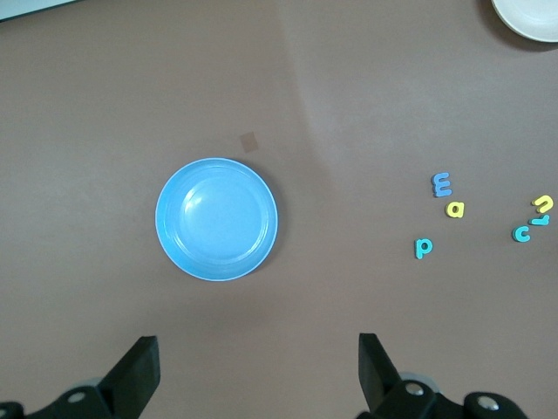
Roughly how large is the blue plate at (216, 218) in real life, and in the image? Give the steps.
True span: about 19.9 cm
Edge pixels: (216, 158), (216, 281)
Span in the image = 281 - 158 = 123 px
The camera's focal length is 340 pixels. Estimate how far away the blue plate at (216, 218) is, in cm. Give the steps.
Distance = focal length * true span / span in the image = 340 * 19.9 / 123 = 55.0 cm
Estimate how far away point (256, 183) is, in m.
0.54
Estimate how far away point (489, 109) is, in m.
0.52
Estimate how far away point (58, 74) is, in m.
0.56
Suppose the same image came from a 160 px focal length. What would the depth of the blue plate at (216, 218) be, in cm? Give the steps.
Distance = focal length * true span / span in the image = 160 * 19.9 / 123 = 25.9 cm
